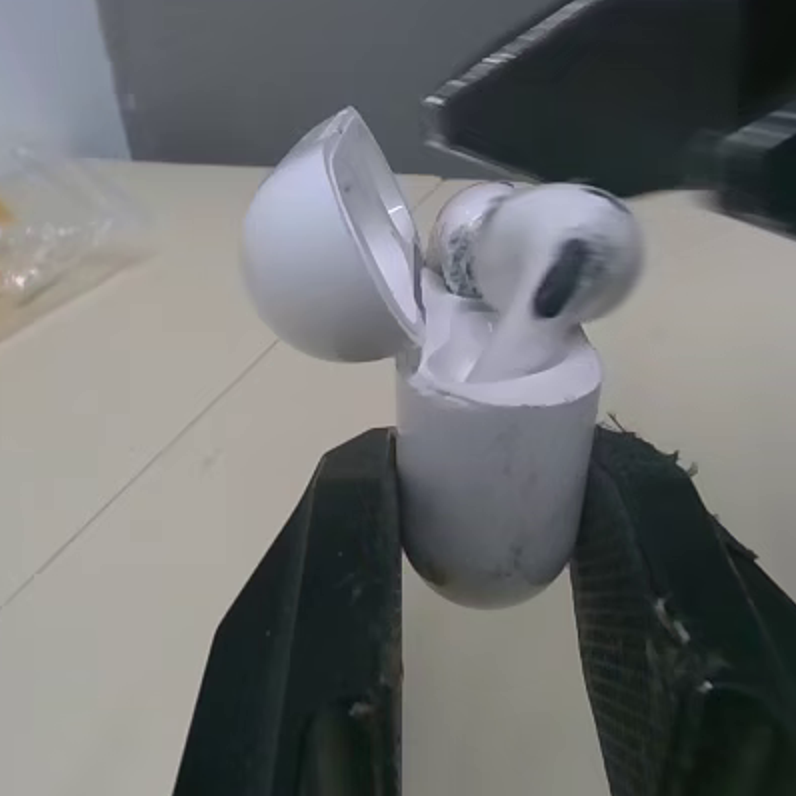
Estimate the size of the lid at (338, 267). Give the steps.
Actual size ≈ 2.2 cm
Edges: (284, 158), (383, 356)
Apparent size = sqrt((383 - 284)^2 + (356 - 158)^2) = 221 px
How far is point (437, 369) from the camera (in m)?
0.074
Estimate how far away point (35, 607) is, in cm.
25.6
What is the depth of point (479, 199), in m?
0.080
